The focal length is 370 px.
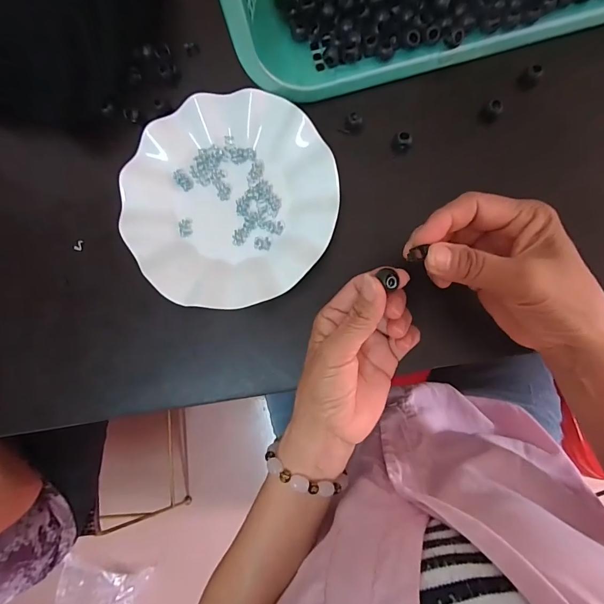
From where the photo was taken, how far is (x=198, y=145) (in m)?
0.335

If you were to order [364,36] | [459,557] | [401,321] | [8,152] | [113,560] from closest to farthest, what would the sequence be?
[459,557], [401,321], [364,36], [8,152], [113,560]

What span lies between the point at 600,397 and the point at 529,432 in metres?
0.157

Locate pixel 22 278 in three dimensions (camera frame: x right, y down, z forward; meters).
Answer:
(-0.255, -0.021, 0.340)

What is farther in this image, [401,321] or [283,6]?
[283,6]

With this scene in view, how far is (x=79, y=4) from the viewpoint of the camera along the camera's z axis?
31.6 centimetres

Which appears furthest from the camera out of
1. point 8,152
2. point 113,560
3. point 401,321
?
point 113,560

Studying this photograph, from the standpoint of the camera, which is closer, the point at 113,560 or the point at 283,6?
the point at 283,6

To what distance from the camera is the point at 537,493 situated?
0.296 metres

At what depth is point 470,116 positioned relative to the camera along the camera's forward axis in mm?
338

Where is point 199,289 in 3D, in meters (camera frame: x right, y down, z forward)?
(-0.088, -0.011, 0.318)

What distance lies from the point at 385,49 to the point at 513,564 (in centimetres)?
36.5

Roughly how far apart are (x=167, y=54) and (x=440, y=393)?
17.20 inches

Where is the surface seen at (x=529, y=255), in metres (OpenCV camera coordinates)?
(0.132, -0.027, 0.217)

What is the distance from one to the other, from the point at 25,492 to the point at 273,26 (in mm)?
648

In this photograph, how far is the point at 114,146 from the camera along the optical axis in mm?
360

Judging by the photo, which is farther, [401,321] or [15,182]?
[15,182]

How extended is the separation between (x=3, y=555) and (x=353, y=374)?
2.096 ft

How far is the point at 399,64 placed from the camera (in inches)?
12.85

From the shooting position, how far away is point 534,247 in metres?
0.220

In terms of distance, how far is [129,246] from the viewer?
319 mm

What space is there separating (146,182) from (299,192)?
0.137 metres

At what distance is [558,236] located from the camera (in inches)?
8.58
